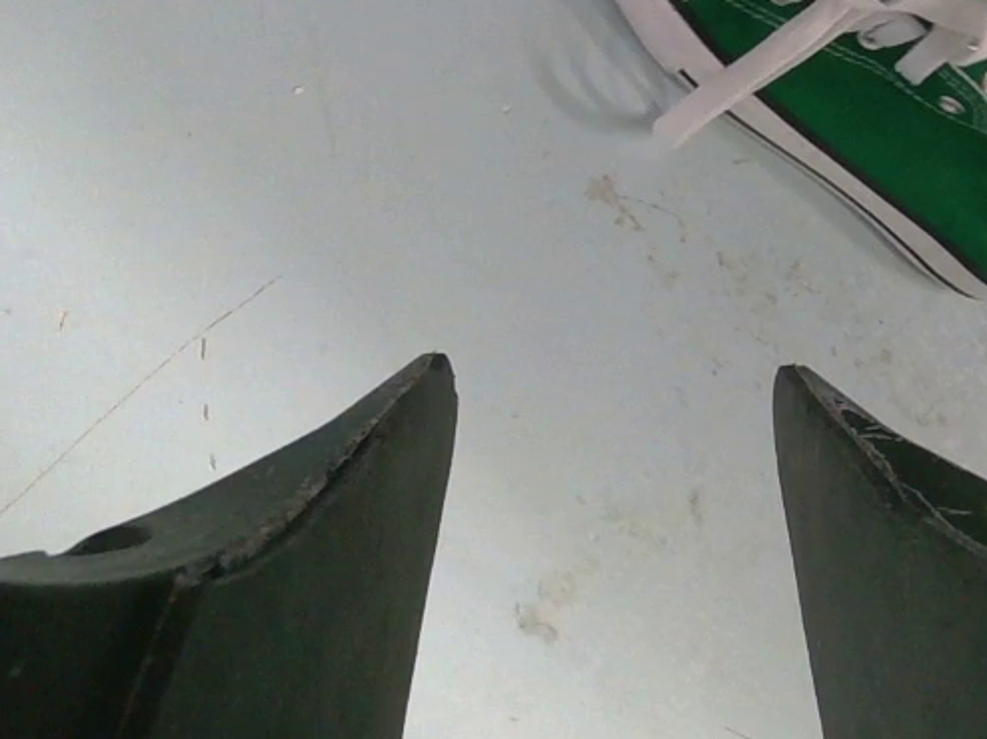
| remaining gripper advance to the shoe | 15 centimeters |
